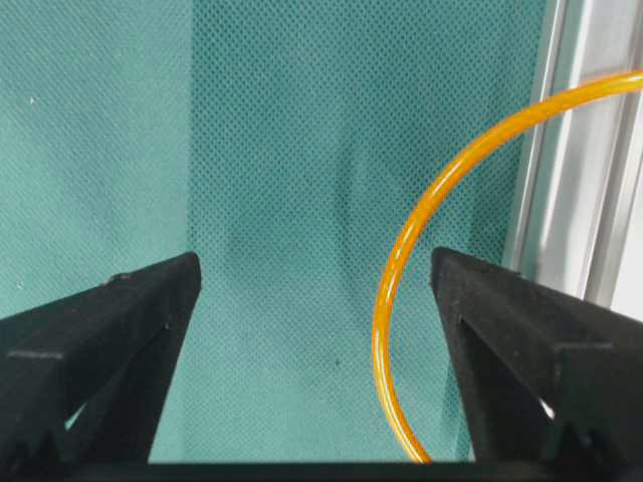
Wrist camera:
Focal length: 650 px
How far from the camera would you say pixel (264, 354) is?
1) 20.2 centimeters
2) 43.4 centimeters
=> 1)
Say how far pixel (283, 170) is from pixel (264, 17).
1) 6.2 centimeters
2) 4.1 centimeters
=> 2)
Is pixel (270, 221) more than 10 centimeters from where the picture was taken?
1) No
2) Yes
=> 2)
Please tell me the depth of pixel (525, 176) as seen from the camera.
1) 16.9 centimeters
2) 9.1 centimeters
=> 1)
